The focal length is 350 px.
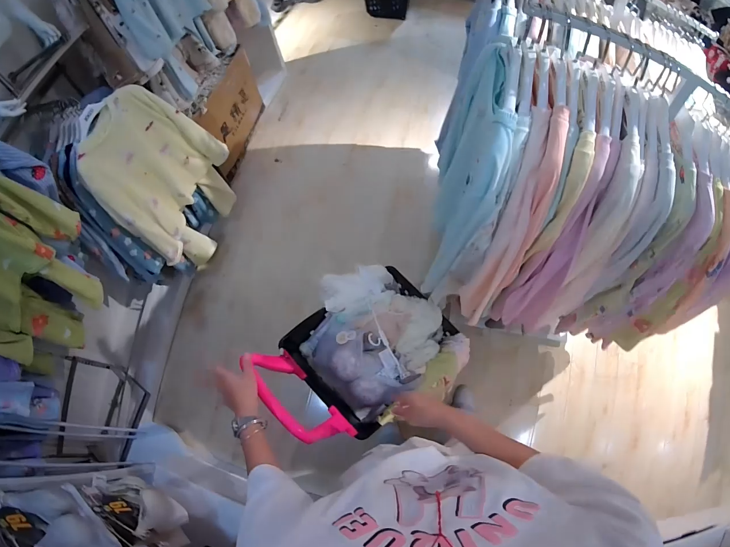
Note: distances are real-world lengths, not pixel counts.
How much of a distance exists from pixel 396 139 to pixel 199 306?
1.382m

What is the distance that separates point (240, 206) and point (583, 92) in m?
1.626

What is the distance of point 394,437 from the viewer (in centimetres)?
141.7

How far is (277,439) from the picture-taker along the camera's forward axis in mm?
1393

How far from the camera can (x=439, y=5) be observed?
2243mm

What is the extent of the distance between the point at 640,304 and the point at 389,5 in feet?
8.786

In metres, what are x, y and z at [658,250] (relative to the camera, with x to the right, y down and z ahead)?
(0.638, -0.057, 0.569)

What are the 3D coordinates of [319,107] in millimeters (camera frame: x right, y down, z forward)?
(-280, -1048, 2035)

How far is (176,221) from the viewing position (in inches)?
51.76

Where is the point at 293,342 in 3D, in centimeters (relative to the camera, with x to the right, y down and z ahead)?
(-21.9, 21.1, 104.8)

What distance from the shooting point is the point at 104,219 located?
3.239ft

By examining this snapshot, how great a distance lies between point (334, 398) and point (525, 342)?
90.8 centimetres

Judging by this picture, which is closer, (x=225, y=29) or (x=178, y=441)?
(x=178, y=441)

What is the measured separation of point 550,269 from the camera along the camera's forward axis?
0.694m

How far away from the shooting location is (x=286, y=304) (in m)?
1.593

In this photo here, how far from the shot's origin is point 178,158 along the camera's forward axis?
4.038ft

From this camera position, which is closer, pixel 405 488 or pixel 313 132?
pixel 405 488

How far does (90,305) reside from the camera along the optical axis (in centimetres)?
83.9

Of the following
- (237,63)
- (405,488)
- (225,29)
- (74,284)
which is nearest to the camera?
(405,488)

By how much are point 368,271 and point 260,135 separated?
1.295 m

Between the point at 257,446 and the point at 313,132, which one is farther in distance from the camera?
the point at 313,132

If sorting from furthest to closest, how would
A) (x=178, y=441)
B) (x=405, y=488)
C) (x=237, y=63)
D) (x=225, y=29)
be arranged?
(x=237, y=63) > (x=225, y=29) > (x=178, y=441) > (x=405, y=488)

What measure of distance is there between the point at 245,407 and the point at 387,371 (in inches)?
19.63
